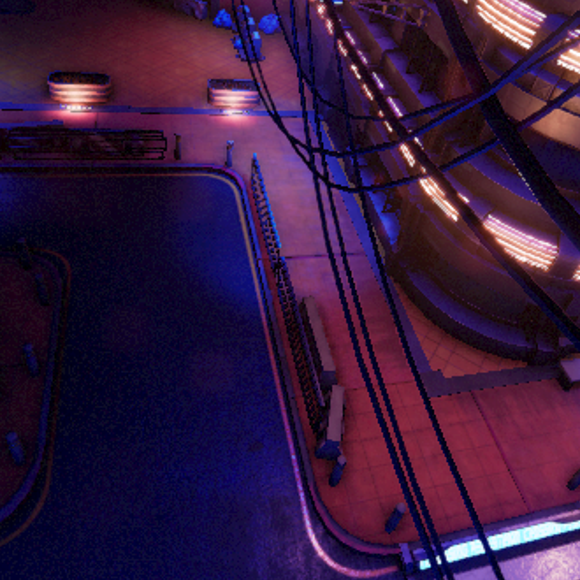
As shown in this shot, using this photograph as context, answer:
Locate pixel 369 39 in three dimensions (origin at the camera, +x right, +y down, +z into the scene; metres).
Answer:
(2.83, -8.85, 18.62)

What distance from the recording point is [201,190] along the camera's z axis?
66.3 ft

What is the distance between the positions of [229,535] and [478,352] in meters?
8.45

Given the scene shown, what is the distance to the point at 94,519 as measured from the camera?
12643mm

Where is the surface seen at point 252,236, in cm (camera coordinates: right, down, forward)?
(-117, -188, 1866)

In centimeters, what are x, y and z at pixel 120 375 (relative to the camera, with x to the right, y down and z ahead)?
(-415, 200, 1492)

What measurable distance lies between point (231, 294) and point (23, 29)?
18691mm

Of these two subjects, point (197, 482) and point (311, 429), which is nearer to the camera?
point (197, 482)

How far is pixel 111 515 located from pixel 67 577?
124cm

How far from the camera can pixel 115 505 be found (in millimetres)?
12862

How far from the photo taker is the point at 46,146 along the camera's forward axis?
19580 mm

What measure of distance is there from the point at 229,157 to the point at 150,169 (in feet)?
9.37

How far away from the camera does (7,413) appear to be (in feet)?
45.1

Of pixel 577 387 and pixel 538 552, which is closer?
pixel 538 552

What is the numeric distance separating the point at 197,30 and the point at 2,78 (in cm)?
1017

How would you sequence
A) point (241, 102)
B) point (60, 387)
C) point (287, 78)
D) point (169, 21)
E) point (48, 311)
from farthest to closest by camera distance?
1. point (169, 21)
2. point (287, 78)
3. point (241, 102)
4. point (48, 311)
5. point (60, 387)

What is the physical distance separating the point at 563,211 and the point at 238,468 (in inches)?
505

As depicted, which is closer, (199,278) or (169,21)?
(199,278)

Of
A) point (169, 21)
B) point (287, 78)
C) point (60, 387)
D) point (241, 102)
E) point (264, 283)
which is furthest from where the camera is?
point (169, 21)

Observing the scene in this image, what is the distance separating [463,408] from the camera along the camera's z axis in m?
15.1

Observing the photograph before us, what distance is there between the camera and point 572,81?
11.0 metres

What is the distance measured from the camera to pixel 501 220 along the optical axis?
43.3ft

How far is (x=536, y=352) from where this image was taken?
52.2 ft
